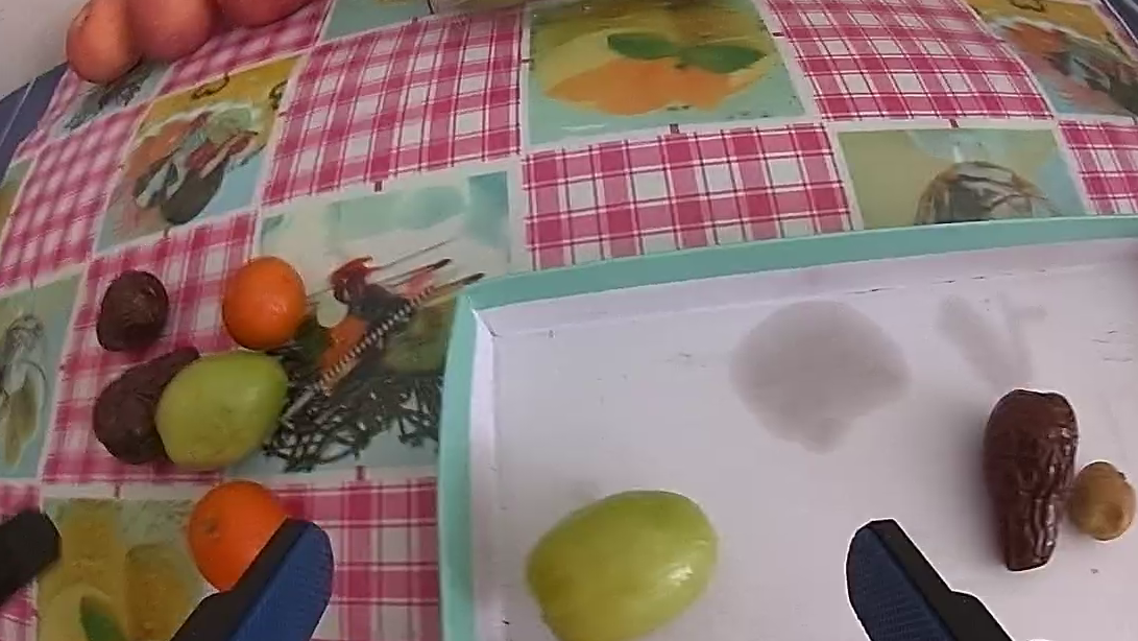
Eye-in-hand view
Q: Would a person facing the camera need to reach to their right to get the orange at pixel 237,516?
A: yes
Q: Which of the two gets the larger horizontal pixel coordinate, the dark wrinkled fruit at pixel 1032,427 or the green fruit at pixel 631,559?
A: the dark wrinkled fruit
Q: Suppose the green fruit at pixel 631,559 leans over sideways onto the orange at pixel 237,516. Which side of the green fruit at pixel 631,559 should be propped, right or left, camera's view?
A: left
